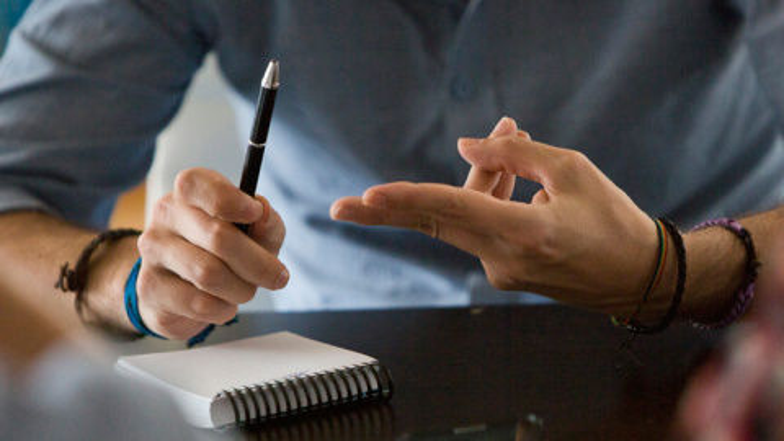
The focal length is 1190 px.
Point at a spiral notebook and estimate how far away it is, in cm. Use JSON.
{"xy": [262, 378], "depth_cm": 53.8}
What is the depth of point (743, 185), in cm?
85.8
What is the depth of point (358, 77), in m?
0.833
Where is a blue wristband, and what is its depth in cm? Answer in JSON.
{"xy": [139, 317], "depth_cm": 64.2}
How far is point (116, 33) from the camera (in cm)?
82.1
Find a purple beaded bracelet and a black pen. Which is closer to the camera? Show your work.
Purple beaded bracelet: pixel (747, 278), depth ≈ 63.0 cm
Black pen: pixel (258, 134), depth ≈ 56.6 cm
Depths: 56.6 < 63.0
Closer: black pen
